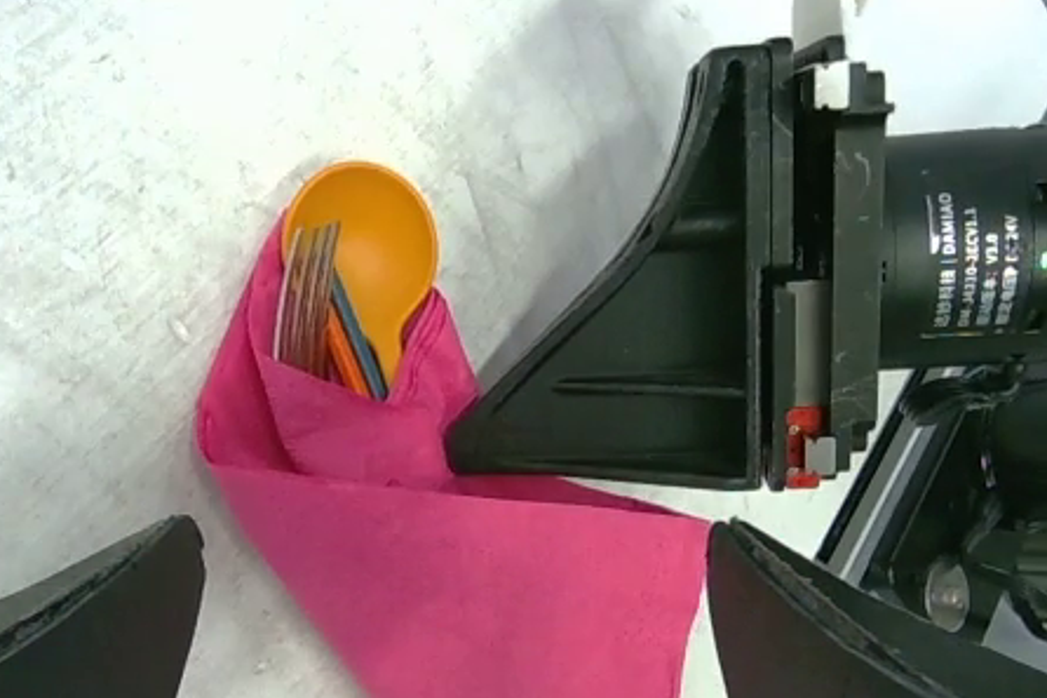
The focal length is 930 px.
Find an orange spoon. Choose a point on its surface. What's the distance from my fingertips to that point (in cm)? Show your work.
Where the fingertips would meet: at (457, 537), depth ≈ 14.9 cm
Orange spoon: at (386, 250), depth ≈ 24.9 cm
Ahead = object depth - fingertip depth = 24.9 - 14.9 = 10.0 cm
Right of the fingertips ≈ -2.2 cm
Down from the fingertips ≈ -6.6 cm
Total distance = √(ahead² + right² + down²) = √(10.0² + (-2.2)² + (-6.6)²) = 12.2 cm
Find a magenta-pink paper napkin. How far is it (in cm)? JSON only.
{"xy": [510, 614], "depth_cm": 22.2}
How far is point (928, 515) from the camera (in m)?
0.371
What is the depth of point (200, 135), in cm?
23.6
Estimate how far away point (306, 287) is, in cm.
23.7
